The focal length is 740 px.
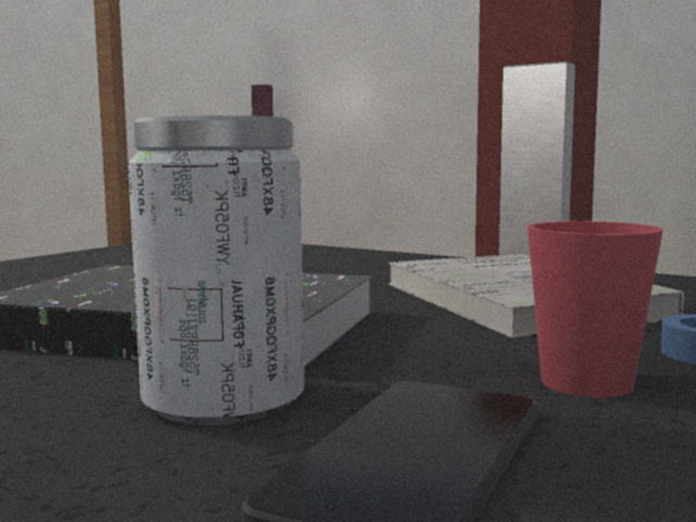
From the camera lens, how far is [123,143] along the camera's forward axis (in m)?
2.043

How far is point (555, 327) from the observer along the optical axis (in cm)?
37.2

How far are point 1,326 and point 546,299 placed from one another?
13.16 inches

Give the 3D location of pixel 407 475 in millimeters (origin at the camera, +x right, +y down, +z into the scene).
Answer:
(21, 77, 265)

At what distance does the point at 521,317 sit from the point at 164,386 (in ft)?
0.830

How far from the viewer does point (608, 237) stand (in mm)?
348

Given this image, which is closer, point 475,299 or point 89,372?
point 89,372

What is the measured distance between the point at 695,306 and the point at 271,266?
0.395 meters

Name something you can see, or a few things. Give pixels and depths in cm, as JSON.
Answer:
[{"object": "phone", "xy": [401, 460], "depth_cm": 27.8}, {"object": "jar", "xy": [216, 266], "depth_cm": 32.0}, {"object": "cup", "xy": [592, 301], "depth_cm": 35.8}]

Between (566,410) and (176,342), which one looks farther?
(566,410)

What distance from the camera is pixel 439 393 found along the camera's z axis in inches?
13.92

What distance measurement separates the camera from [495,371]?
0.414 m

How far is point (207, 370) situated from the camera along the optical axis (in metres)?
0.327

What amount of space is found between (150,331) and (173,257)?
0.127ft

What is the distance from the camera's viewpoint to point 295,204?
34.4 centimetres

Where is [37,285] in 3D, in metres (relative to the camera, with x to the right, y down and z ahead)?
(-0.223, 0.018, 0.530)

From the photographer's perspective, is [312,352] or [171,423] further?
[312,352]

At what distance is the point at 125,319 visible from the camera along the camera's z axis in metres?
0.440
